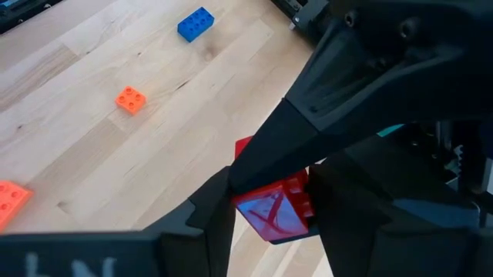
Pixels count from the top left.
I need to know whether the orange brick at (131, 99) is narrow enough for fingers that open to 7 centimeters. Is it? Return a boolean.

True

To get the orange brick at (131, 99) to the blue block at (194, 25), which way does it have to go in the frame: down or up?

up

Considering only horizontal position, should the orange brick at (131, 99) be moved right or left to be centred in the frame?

right

